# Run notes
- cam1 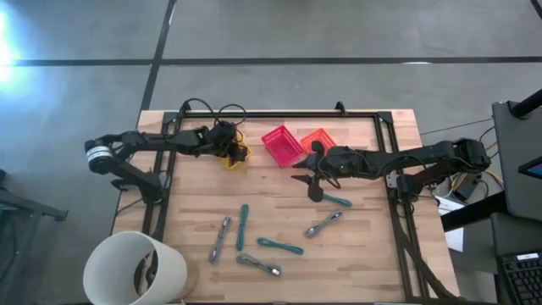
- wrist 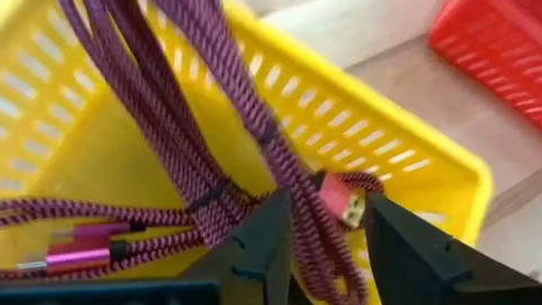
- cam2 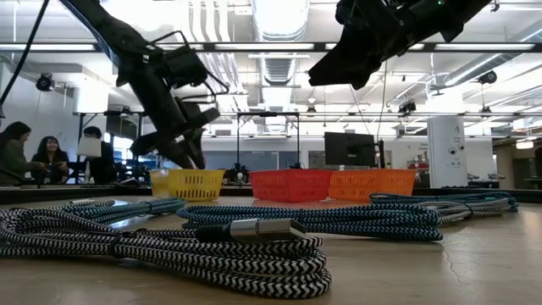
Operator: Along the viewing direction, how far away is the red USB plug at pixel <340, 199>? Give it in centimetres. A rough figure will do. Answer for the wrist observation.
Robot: The red USB plug at pixel <340, 199> appears at a camera distance of 13 cm.
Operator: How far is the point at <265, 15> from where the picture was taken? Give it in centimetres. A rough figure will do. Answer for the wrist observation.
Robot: The camera's distance to the point at <265, 15> comes out to 18 cm.
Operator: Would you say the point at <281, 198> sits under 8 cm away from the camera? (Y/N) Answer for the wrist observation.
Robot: N.
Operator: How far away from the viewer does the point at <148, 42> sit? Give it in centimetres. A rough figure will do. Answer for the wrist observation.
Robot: Along the camera's viewing axis, the point at <148, 42> is 12 cm out.
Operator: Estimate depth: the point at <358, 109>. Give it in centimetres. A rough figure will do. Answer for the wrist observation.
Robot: The range from the camera to the point at <358, 109> is 13 cm.
